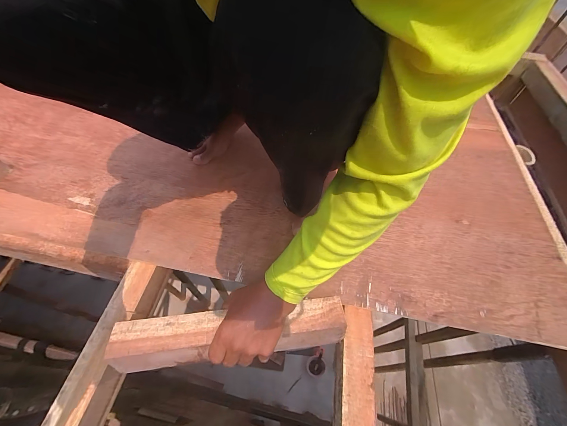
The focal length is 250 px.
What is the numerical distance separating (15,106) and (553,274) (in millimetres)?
1293

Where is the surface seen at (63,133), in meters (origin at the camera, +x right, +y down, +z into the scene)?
(-0.547, -0.197, 0.621)

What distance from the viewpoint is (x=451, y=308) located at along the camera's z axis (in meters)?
0.423

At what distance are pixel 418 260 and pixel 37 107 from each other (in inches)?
40.61

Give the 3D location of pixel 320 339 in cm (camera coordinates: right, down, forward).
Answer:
(6.0, 20.1, 39.6)

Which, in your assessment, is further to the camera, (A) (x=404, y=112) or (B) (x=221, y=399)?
(B) (x=221, y=399)

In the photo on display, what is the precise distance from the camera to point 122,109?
1.301 ft

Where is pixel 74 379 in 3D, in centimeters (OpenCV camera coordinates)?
(-29.8, 23.7, 35.6)

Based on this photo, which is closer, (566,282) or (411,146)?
(411,146)

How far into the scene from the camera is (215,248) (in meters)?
0.475

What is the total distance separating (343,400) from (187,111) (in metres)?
0.519

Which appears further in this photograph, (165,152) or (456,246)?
(165,152)

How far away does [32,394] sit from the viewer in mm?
660

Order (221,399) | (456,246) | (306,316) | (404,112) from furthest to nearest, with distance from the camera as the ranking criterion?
(221,399) > (456,246) > (306,316) > (404,112)

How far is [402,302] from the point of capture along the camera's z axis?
0.426 m

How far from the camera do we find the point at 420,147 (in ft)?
0.654

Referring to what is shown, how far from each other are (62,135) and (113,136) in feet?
0.410

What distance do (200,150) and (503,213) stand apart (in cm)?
68.8

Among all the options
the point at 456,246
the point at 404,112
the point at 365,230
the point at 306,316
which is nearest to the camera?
the point at 404,112

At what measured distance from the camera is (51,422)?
0.331 metres

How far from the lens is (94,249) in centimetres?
45.6

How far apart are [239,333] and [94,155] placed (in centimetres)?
55.8

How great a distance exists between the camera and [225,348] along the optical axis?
33.9 cm
